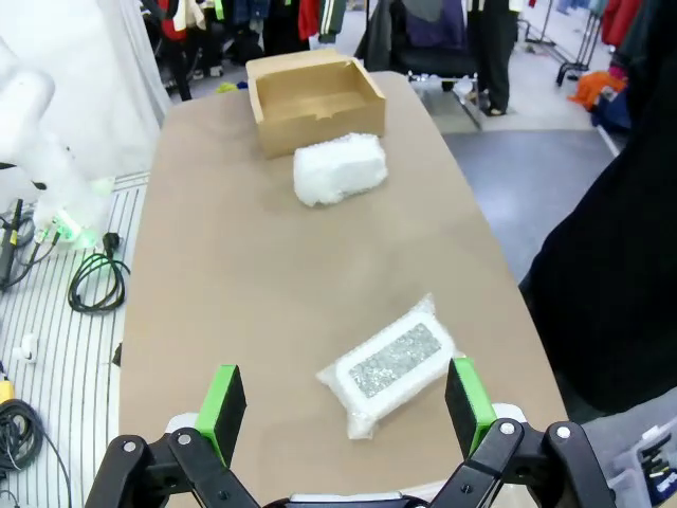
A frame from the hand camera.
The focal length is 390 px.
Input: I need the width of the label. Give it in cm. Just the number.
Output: 4
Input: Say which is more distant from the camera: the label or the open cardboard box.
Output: open cardboard box
